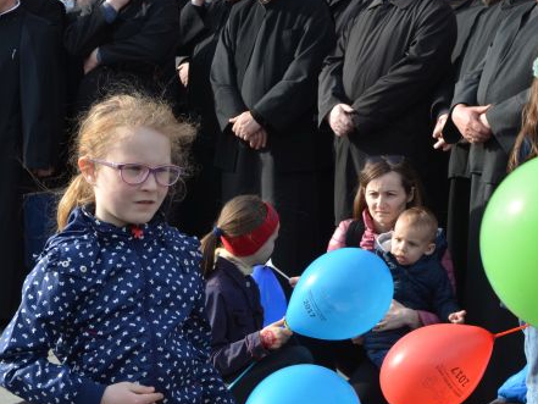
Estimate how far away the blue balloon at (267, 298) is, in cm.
555.5
